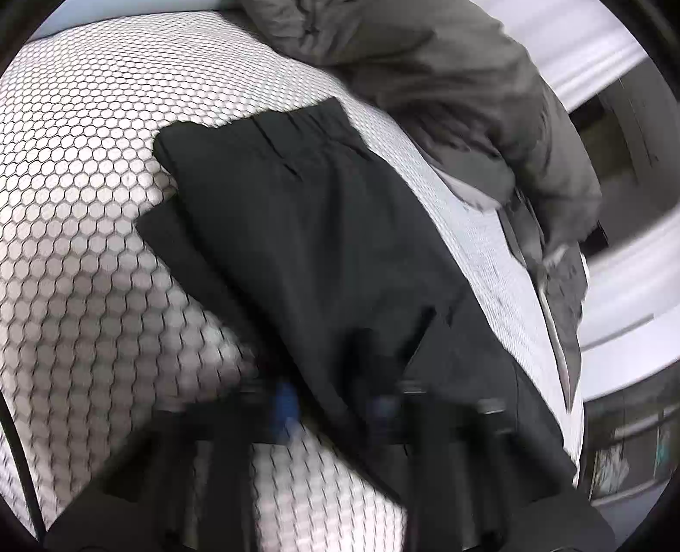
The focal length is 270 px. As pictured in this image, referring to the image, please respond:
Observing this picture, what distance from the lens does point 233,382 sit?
9.1 cm

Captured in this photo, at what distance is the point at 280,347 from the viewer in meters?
0.104

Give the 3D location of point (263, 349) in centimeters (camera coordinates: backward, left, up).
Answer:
(-10.2, 3.1, -3.0)

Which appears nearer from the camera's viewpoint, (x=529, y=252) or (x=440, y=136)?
(x=440, y=136)

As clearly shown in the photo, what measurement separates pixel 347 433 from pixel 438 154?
381 mm

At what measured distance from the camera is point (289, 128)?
0.165 meters

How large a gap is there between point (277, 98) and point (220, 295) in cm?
18.2

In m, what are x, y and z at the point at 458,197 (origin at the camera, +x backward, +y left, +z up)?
(-0.368, -0.183, 0.121)

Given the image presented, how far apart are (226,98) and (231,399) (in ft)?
0.627

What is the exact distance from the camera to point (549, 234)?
0.503 metres

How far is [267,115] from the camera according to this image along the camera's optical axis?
0.510 feet

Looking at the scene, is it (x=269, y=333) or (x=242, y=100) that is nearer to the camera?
(x=269, y=333)

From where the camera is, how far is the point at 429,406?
0.232ft

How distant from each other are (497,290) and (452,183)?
0.566 ft

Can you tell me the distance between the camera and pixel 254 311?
10.3cm

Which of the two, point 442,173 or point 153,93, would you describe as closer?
point 153,93

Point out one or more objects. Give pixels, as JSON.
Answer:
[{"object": "grey-green padded jacket", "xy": [446, 82]}]

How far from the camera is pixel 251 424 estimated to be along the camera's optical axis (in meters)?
0.064
